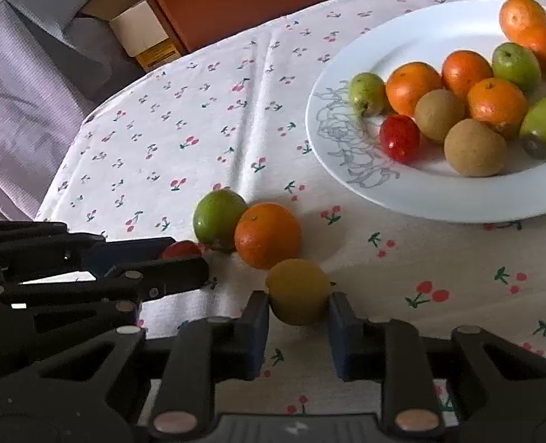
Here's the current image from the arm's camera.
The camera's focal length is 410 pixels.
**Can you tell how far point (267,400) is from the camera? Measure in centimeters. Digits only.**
16.1

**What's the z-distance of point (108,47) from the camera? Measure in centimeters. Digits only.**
55.6

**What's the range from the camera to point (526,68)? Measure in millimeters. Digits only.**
169

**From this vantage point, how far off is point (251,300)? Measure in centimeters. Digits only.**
13.3

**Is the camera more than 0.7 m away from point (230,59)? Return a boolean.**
false

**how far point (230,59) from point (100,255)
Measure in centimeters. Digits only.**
25.2

